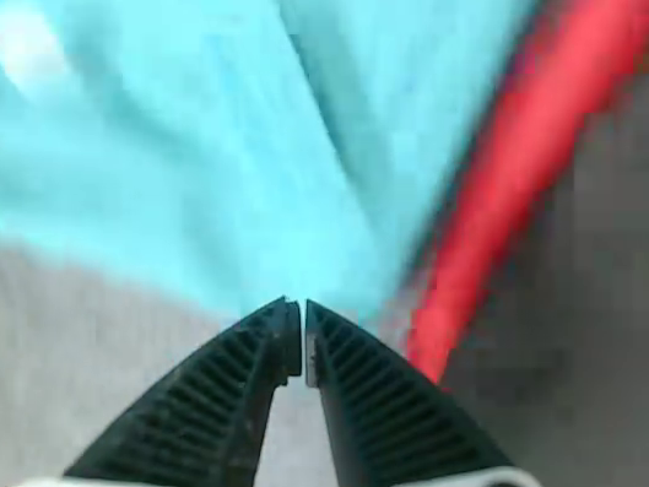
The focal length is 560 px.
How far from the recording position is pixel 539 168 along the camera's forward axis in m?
0.15

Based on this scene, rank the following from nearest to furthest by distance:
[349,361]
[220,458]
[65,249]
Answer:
1. [220,458]
2. [349,361]
3. [65,249]

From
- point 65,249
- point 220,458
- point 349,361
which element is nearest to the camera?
point 220,458

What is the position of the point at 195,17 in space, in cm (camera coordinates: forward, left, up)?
(14.7, 3.4, 5.9)

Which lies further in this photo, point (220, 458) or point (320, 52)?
point (320, 52)

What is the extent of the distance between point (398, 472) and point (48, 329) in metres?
0.15

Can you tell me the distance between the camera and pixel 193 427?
92 mm

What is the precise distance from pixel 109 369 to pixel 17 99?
96 mm

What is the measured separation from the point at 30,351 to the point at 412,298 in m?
0.14

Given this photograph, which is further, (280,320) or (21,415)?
(21,415)

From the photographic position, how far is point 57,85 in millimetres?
159

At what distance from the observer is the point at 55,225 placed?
0.584ft

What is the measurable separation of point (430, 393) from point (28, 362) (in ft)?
0.53

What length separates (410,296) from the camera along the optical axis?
174 mm

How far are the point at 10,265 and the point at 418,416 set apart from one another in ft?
0.49

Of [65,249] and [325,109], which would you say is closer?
[325,109]

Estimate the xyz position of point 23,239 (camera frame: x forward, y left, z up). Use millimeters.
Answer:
(181, 96, 1)

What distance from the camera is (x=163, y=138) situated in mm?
160

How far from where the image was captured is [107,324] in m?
0.19

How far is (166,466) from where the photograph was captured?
0.08 meters

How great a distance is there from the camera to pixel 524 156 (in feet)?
0.48

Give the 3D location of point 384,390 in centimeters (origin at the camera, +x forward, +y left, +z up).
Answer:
(10.2, -1.1, -2.7)

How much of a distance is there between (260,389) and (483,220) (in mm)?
81
